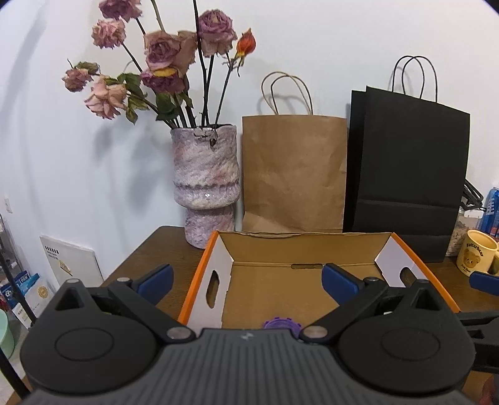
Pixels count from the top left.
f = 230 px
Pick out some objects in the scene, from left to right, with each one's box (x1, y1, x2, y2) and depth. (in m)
- white flat box: [40, 236, 103, 287], 0.752 m
- dried rose: [62, 68, 92, 92], 0.316 m
- dried rose: [85, 75, 127, 119], 0.279 m
- dried rose: [141, 69, 186, 94], 0.287 m
- dried rose: [144, 31, 197, 77], 0.246 m
- marbled flower vase: [171, 125, 240, 248], 0.393 m
- open cardboard box: [178, 231, 459, 333], 0.371 m
- dried rose: [199, 9, 237, 58], 0.244 m
- dried rose: [236, 28, 256, 58], 0.220 m
- brown paper bag: [242, 72, 347, 233], 0.425 m
- black paper bag: [343, 87, 470, 262], 0.335 m

